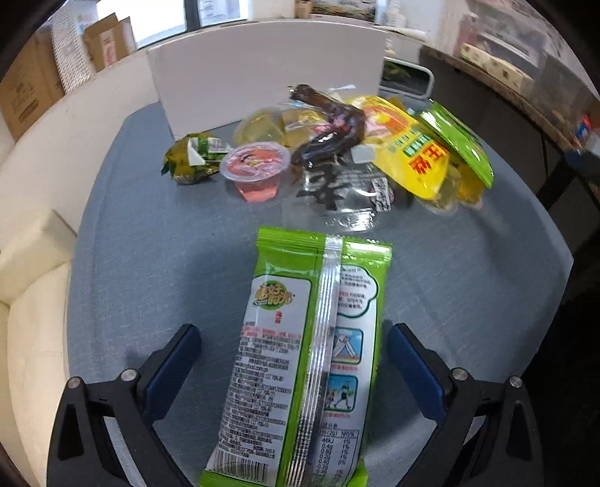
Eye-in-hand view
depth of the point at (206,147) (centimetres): 14.8
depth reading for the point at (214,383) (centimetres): 10.0
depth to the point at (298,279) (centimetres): 11.3
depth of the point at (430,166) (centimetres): 13.5
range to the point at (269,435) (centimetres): 7.6
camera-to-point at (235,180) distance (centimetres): 13.1
